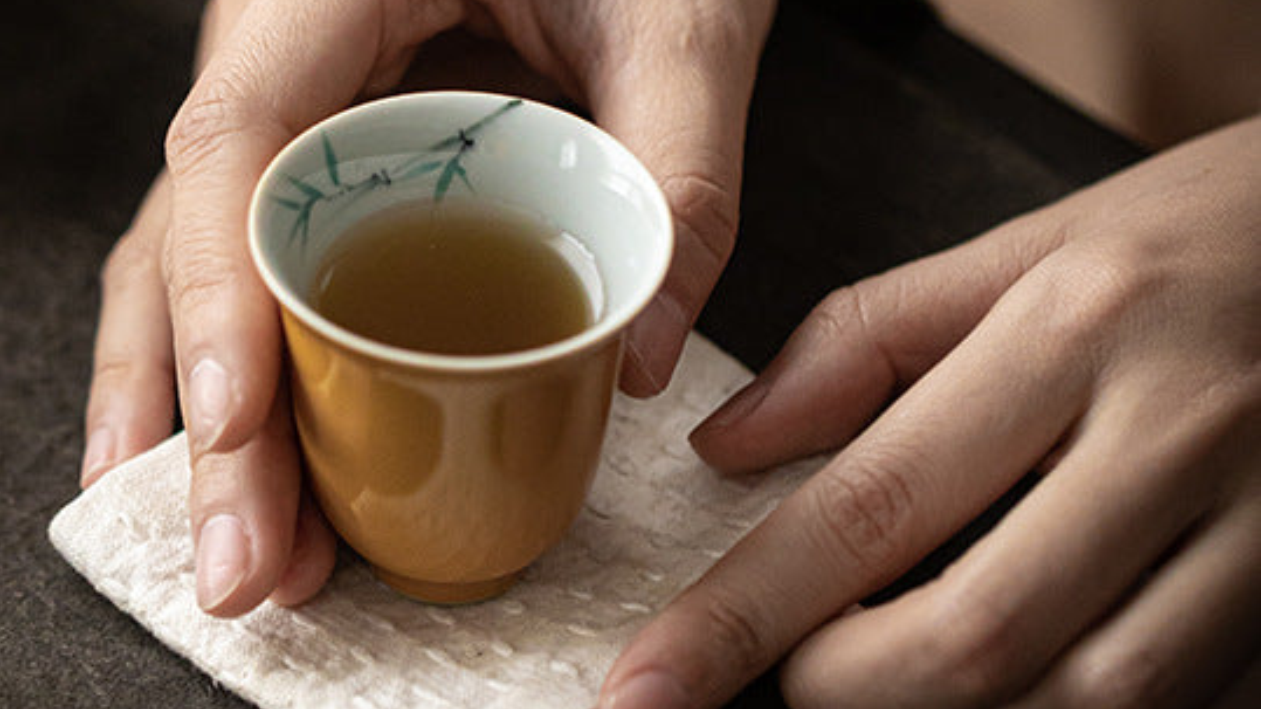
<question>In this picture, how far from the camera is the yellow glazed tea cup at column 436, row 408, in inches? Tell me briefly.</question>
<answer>Around 20.3 inches.</answer>
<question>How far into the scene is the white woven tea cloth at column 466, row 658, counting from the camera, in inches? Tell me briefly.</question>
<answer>Somewhere near 21.6 inches.</answer>
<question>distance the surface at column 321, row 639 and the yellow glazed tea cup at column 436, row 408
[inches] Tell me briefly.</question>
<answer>Approximately 2.1 inches.</answer>
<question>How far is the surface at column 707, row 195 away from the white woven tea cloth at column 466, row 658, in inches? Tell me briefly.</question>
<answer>Just about 3.2 inches.</answer>
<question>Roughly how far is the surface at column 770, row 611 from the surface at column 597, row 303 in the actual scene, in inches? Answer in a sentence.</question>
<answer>It's about 2.2 inches.</answer>
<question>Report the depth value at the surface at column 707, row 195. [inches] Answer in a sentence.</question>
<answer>The surface at column 707, row 195 sits about 22.2 inches away.</answer>
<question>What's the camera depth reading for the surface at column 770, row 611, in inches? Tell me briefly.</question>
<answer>Roughly 21.4 inches from the viewpoint.</answer>
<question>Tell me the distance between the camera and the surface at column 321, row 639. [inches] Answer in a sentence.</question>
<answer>Its depth is about 21.7 inches.</answer>
